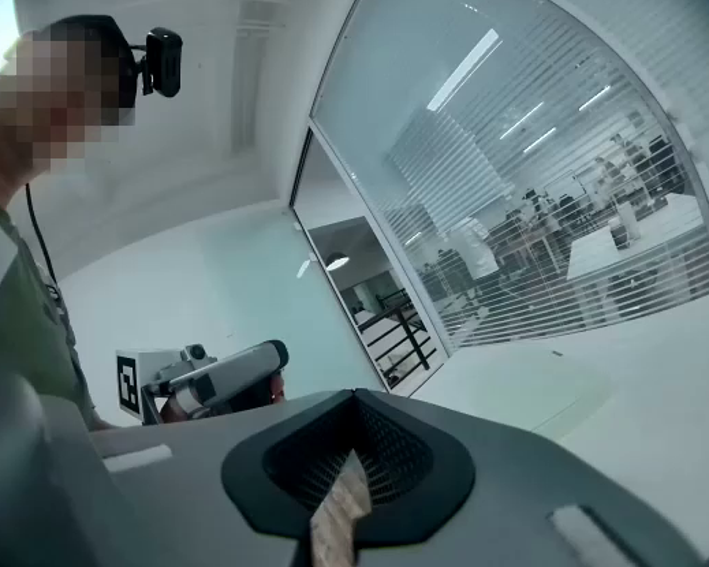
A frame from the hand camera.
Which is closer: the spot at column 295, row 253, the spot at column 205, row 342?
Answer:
the spot at column 205, row 342
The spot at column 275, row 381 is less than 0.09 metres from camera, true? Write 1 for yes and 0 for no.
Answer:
0
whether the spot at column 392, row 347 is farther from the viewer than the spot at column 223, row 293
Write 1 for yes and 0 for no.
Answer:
1
